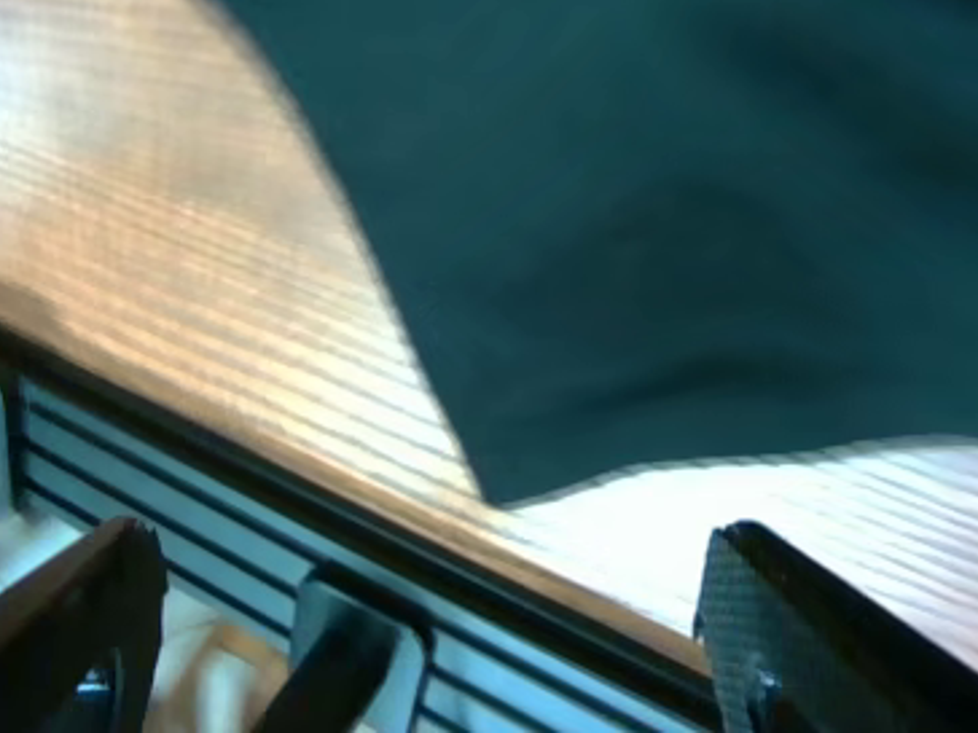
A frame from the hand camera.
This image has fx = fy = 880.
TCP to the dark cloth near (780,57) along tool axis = 0.11 m.
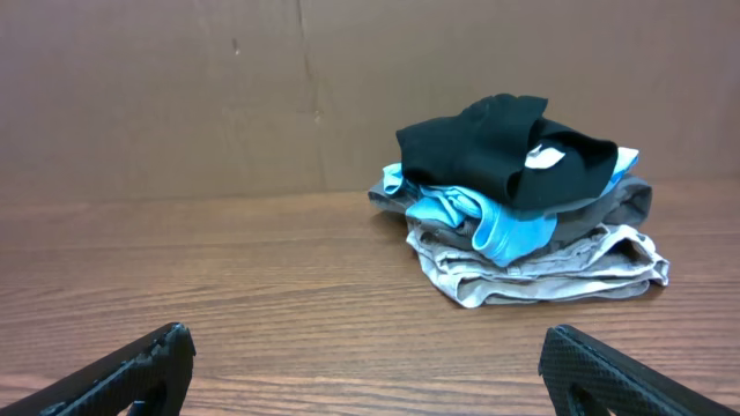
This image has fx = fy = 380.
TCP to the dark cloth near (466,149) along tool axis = 0.30 m.
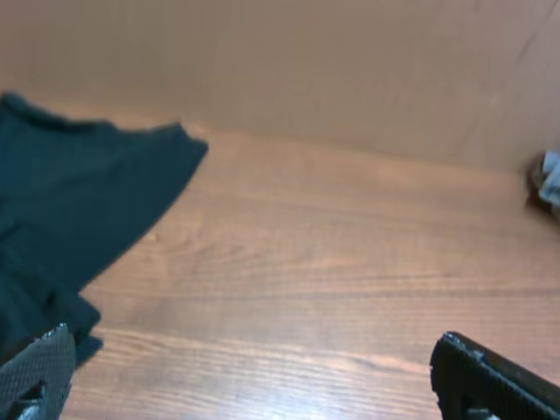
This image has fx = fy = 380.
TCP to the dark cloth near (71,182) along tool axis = 0.34 m.
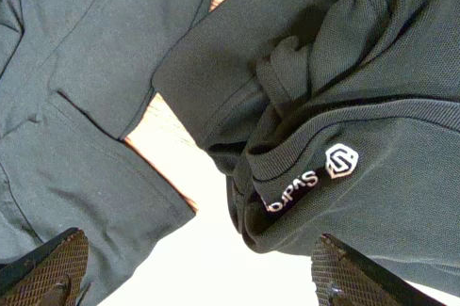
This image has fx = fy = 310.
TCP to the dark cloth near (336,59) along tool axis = 0.08 m.
